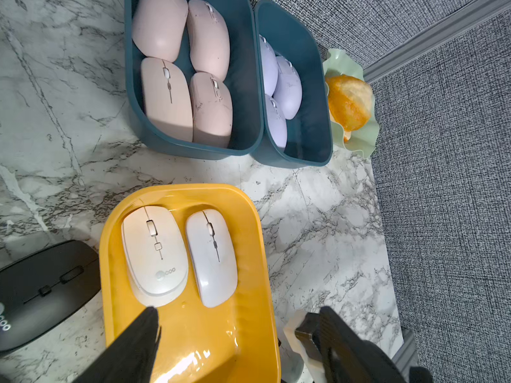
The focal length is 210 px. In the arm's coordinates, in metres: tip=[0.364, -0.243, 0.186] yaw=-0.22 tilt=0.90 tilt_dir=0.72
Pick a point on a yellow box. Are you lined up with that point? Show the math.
Yellow box: at (218, 343)
Where the gripper would land, going straight down: (147, 278)
Error right in the image: about 0.101 m
Error up in the image: about -0.084 m
Image right, in the arm's axes = (cos(yaw), sin(yaw)) = (cos(-0.22), sin(-0.22)) = (0.976, -0.218)
Image up, in the arm's axes = (-sin(yaw), cos(yaw)) = (0.218, 0.976)
Move = error right * image right + error up * image up = 0.101 * (0.976, -0.218) + (-0.084) * (0.218, 0.976) = (0.080, -0.104) m
New position = tip + move = (0.364, -0.243) + (0.080, -0.104) = (0.444, -0.347) m
Distance to move = sqrt(0.080^2 + (-0.104)^2) = 0.131 m
Lined up (within 0.02 m)? 0.131 >= 0.02, so no
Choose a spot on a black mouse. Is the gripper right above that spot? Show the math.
Black mouse: at (22, 299)
Where the gripper would land, going straight down: (147, 278)
Error right in the image: about -0.086 m
Error up in the image: about -0.007 m
Image right, in the arm's axes = (cos(yaw), sin(yaw)) = (cos(-0.22), sin(-0.22)) = (0.976, -0.218)
Image up, in the arm's axes = (-sin(yaw), cos(yaw)) = (0.218, 0.976)
Move = error right * image right + error up * image up = -0.086 * (0.976, -0.218) + (-0.007) * (0.218, 0.976) = (-0.085, 0.012) m
New position = tip + move = (0.364, -0.243) + (-0.085, 0.012) = (0.279, -0.231) m
Distance to move = sqrt((-0.085)^2 + 0.012^2) = 0.086 m
Lined up (within 0.02 m)? 0.086 >= 0.02, so no
